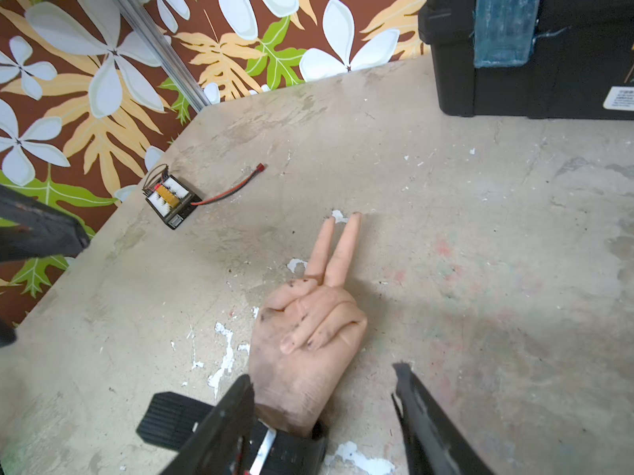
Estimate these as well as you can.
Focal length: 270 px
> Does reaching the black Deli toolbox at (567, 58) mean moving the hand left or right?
Looks like right.
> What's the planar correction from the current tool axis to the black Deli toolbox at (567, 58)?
Go 208 millimetres right and 114 millimetres up.
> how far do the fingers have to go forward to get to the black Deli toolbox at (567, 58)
About 208 millimetres, forward only.
